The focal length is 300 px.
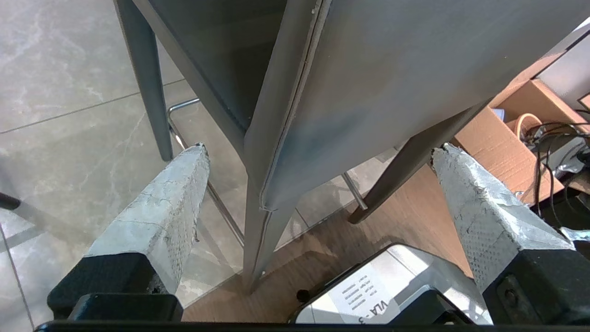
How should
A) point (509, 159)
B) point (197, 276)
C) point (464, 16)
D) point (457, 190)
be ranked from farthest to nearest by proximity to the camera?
point (509, 159), point (197, 276), point (464, 16), point (457, 190)

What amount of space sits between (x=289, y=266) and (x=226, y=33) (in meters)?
0.608

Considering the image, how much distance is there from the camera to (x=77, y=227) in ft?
2.234

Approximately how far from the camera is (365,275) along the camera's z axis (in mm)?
541

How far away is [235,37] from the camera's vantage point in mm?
284

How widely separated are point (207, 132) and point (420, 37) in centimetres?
80.8

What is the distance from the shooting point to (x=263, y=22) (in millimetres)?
301

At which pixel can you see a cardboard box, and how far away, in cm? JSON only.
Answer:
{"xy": [511, 138], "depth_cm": 84.0}

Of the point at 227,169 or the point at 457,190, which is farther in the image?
the point at 227,169

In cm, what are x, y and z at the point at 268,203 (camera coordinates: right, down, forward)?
(-2.0, 2.8, 24.3)

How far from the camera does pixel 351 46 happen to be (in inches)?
4.73

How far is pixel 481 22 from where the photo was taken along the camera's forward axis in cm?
16.6

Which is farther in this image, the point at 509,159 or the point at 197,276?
the point at 509,159

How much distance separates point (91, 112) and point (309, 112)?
0.896 metres

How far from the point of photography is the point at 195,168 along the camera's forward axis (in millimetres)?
105

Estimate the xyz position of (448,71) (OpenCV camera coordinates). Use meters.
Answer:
(0.107, -0.068, 0.205)

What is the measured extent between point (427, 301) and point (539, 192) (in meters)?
0.520

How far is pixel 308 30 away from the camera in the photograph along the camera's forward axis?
0.111m
